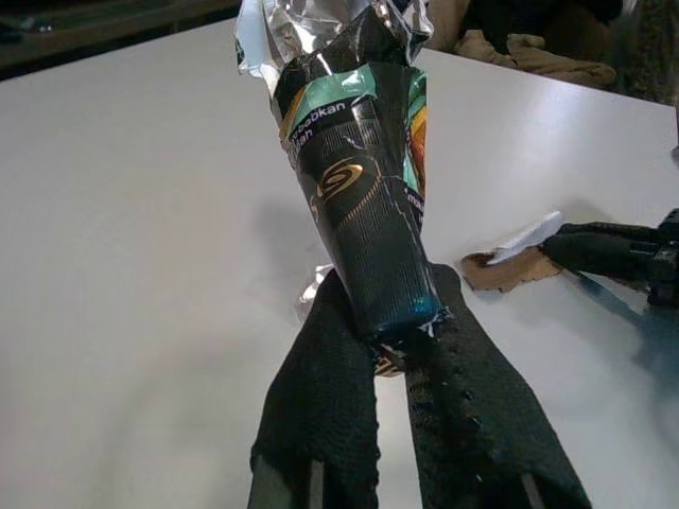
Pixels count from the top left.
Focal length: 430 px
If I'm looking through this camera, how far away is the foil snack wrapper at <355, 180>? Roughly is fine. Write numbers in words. three inches
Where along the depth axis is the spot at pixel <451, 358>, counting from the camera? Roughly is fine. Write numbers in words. three inches
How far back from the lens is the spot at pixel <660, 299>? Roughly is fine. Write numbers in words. ten inches
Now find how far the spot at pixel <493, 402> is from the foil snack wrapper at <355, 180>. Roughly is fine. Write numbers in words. two inches
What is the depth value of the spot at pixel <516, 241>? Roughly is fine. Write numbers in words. twelve inches
